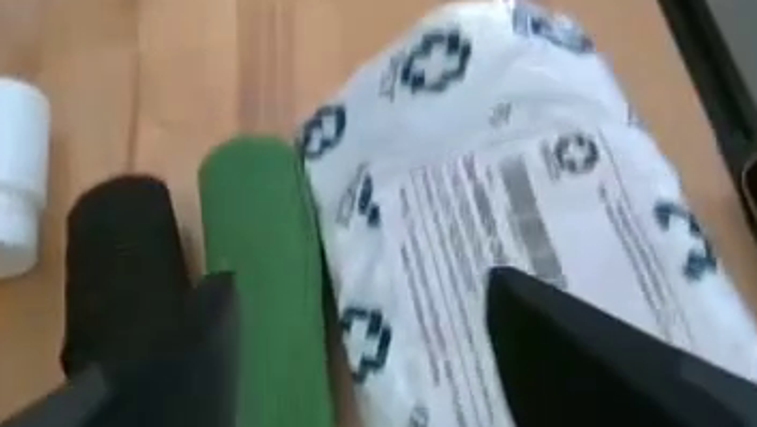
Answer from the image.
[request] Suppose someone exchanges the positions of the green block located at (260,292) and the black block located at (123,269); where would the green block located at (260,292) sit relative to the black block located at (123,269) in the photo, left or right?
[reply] Left
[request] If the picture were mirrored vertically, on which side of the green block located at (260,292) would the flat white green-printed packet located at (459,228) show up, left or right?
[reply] Right
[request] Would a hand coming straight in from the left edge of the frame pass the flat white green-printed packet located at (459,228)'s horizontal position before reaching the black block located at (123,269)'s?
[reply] No
